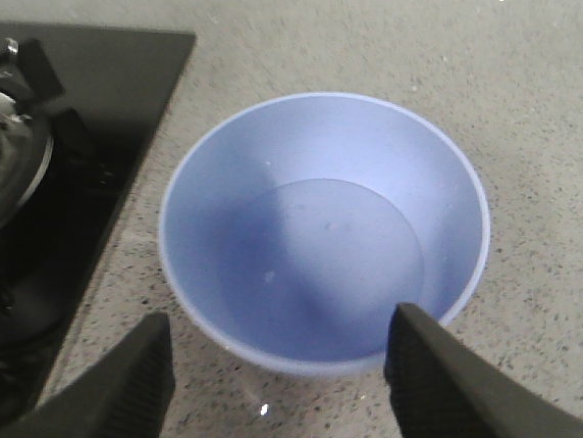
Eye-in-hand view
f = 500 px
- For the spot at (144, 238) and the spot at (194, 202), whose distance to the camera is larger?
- The spot at (144, 238)
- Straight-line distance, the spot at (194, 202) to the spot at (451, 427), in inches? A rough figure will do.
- 8 inches
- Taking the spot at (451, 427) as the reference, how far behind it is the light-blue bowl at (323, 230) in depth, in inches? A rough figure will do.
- 8 inches
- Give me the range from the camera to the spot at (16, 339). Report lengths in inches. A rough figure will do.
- 11 inches
